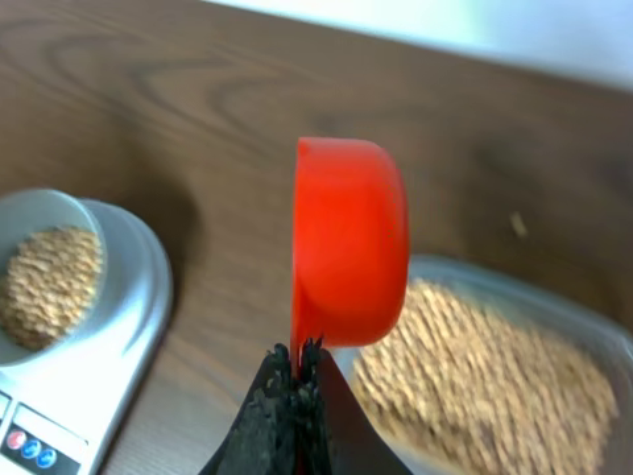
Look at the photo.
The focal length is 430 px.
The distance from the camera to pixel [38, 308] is 28.8 cm.
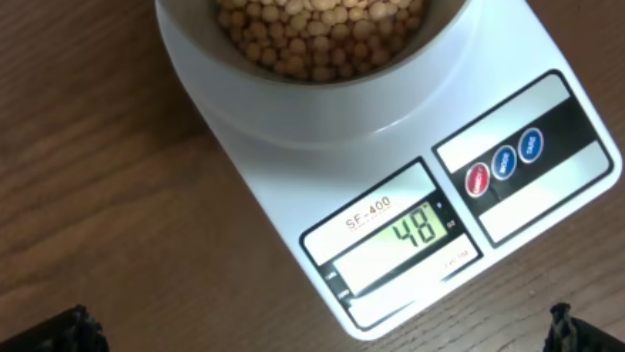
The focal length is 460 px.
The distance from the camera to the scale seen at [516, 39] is 20.5 cm.
